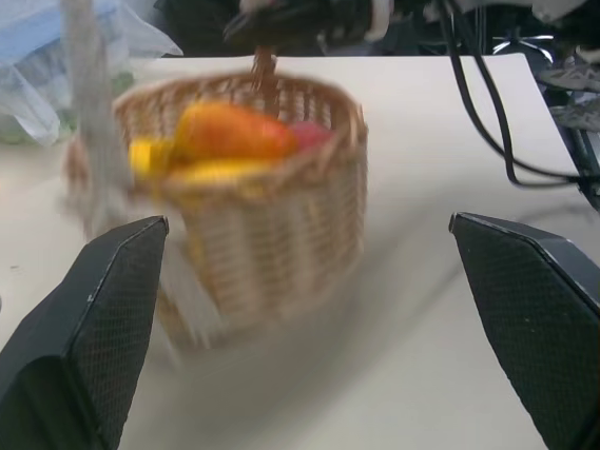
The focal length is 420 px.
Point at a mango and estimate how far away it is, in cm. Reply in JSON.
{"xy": [214, 131], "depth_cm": 29.4}
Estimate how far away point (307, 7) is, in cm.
27.0
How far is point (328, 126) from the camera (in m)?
0.308
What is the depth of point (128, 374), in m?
0.073
